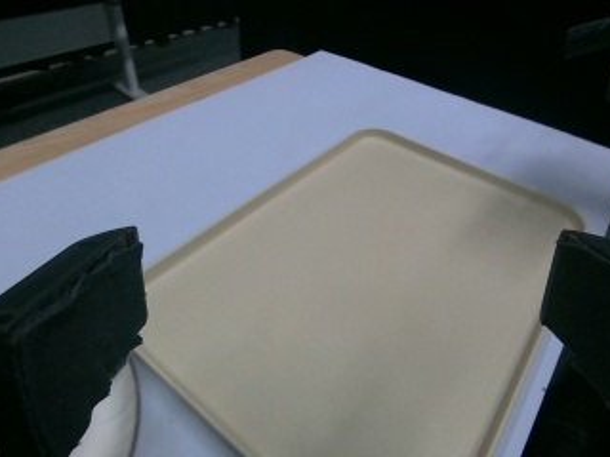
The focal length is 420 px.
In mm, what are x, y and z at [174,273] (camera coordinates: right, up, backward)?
(-106, -36, -336)

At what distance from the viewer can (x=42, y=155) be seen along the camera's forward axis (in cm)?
48.5

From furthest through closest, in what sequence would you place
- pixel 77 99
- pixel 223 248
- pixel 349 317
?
pixel 77 99 → pixel 223 248 → pixel 349 317

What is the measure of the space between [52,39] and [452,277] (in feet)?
6.319

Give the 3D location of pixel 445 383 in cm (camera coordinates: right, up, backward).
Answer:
(9.5, -10.5, -27.9)

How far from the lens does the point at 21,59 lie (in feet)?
5.293

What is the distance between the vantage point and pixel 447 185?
0.451 metres

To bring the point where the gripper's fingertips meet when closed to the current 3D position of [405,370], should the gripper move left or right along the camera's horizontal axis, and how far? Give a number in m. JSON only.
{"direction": "right", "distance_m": 0.060}

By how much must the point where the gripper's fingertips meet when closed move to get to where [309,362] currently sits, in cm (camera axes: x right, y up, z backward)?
(-0.6, -8.5, -17.2)

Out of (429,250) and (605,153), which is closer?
(429,250)

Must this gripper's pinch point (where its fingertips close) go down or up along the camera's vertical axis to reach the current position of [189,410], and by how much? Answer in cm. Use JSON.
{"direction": "down", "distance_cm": 10.7}

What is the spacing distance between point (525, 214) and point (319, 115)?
0.284 meters

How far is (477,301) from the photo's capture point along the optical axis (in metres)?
0.334

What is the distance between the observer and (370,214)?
0.409m

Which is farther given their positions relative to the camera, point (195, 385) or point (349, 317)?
point (349, 317)

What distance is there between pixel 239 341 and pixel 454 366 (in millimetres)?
153

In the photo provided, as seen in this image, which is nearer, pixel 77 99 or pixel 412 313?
pixel 412 313

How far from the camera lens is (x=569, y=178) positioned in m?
0.479

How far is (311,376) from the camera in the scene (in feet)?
0.913

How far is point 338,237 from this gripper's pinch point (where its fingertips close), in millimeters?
268

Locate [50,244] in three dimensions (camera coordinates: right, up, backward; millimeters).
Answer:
(-220, -14, -356)

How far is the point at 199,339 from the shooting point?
293 mm

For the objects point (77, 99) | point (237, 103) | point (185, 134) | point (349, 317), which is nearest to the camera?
point (349, 317)

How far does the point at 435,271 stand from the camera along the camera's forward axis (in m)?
0.357

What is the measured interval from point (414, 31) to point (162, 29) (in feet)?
5.928

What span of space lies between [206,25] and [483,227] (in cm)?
262.5

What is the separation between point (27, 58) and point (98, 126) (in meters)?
1.475
